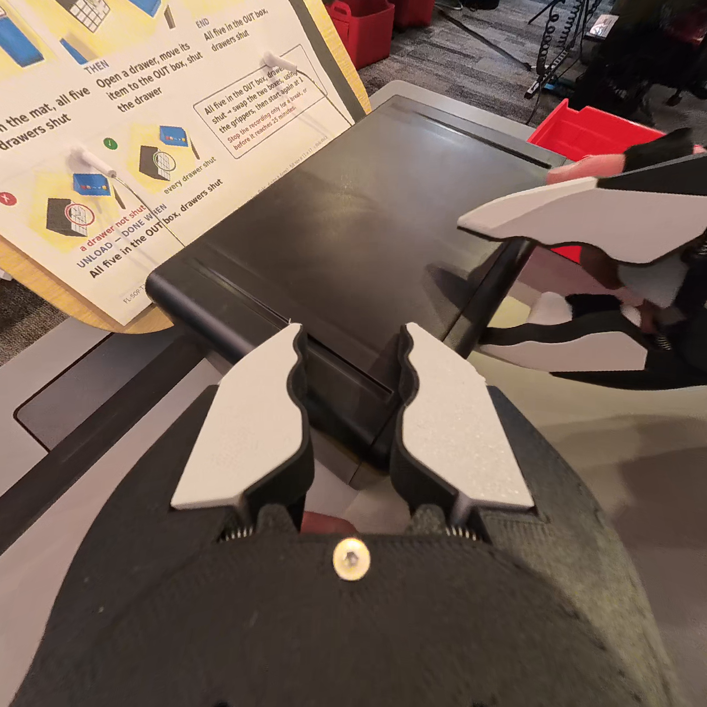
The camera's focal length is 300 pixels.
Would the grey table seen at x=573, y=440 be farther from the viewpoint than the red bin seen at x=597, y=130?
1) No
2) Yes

1

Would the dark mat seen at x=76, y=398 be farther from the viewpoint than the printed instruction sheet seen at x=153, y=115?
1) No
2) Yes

2

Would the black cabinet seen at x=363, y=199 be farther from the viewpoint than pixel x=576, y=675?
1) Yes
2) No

1

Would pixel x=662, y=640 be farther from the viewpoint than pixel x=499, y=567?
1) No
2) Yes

2

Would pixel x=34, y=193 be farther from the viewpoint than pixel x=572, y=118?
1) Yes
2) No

2

